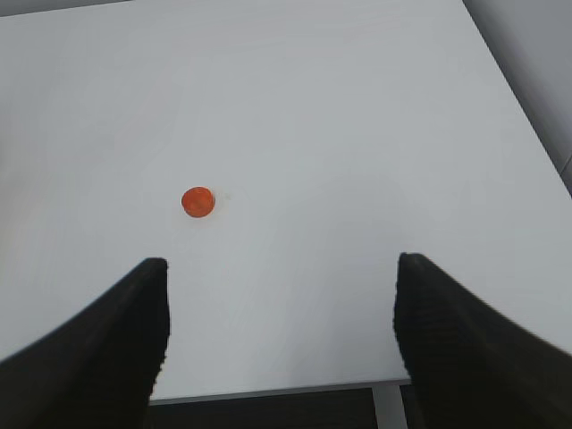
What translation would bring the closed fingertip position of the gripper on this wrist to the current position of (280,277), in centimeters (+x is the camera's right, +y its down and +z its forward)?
(-0.6, 4.3, 25.4)

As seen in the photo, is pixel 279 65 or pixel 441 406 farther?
pixel 279 65

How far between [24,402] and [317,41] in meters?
0.556

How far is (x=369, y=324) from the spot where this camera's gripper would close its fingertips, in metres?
0.245

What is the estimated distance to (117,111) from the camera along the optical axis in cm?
51.8

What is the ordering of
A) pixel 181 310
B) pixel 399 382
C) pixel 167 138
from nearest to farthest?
1. pixel 399 382
2. pixel 181 310
3. pixel 167 138

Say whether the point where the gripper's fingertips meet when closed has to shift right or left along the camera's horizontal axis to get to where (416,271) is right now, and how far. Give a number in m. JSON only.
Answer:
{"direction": "right", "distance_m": 0.032}

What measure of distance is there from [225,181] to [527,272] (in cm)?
28.1

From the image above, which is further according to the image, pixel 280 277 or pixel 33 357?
pixel 280 277

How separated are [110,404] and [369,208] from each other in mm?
344

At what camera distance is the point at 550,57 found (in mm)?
473

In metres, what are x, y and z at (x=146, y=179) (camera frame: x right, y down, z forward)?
(-0.146, -0.019, 0.453)

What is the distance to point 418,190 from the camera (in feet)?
1.363

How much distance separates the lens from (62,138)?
0.502m

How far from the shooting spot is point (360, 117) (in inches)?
18.82

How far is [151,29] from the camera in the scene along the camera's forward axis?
0.611 metres

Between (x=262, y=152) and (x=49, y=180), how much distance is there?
22.6 centimetres

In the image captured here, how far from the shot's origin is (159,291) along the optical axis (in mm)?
111

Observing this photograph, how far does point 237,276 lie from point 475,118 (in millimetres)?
295

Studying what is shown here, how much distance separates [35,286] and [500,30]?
599 mm

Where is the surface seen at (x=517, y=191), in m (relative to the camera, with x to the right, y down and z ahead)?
(0.211, -0.006, 0.406)

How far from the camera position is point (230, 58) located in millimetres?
558

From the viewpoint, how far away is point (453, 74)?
504 mm

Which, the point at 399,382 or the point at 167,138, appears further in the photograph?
the point at 167,138

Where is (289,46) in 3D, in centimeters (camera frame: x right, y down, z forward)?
(0.1, -19.4, 56.2)

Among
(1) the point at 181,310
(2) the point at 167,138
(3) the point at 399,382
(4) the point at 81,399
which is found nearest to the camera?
(4) the point at 81,399

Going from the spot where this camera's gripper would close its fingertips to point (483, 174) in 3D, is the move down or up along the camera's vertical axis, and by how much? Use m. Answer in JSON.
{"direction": "up", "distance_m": 0.048}
